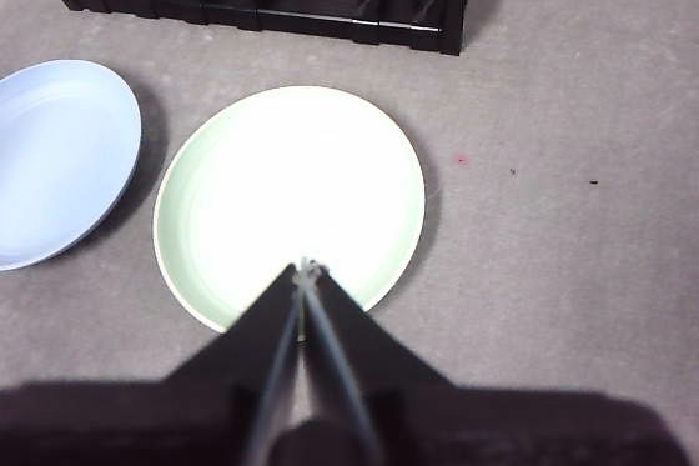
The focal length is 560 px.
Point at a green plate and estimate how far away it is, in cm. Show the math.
Location: (290, 200)
Edges: (153, 224), (423, 183)
Span in the image = sqrt((423 - 153)^2 + (224 - 183)^2) = 273 px
Real span ≈ 20.4 cm
Depth = focal length * real span / span in the image = 560 * 20.4 / 273 = 41.8 cm
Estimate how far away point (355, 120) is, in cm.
44.8
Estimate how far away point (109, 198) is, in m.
0.455
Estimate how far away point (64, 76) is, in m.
0.517
